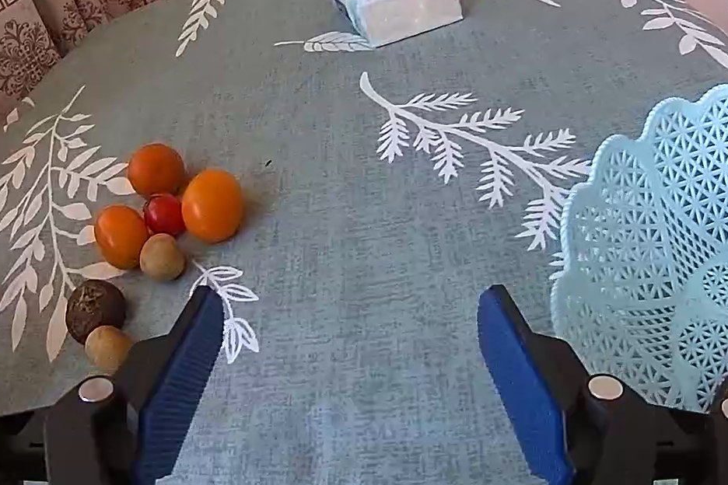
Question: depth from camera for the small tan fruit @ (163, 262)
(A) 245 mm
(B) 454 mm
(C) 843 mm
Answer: (A)

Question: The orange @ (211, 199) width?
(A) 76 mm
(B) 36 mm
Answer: (B)

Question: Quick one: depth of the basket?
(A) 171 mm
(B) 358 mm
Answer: (A)

